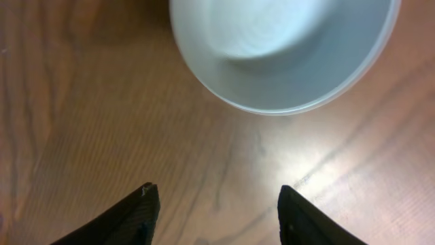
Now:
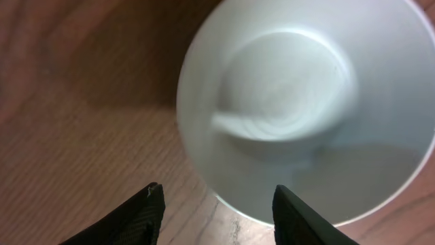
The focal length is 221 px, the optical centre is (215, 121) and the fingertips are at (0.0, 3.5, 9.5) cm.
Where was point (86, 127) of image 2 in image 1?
[120, 87]
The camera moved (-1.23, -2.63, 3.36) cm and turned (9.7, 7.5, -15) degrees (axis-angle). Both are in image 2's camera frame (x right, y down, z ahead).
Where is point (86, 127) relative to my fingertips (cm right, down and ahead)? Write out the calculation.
Match in image 1: (120, 87)
Lens distortion: small
Without the rotation = (120, 87) rotated by (-9.7, -7.5, 15) degrees = (94, 95)
Disparity in y = 95 - 127 = -32 px
Pixels from centre = 95 - 121 = -26 px
Depth = (focal length * move down - pixels from centre * move ahead) / disparity = (221 * (-2.63) - (-26) * 3.36) / (-32) = (-581.23 - (-87.36)) / (-32) = -493.87 / (-32) = 15.4 cm
Right of the camera = (x - centre x) * depth / focal length = (86 - 215) * 15.4 / 221 = -9.0 cm
Down from the camera = (y - centre y) * depth / focal length = (127 - 121) * 15.4 / 221 = 0.4 cm
Offset = (right, down, depth) - fingertips = (-9.0, 0.4, 15.4) - (0.0, 3.5, 9.5) = (-9.0, -3.1, 5.9) cm
Between the fingers? no
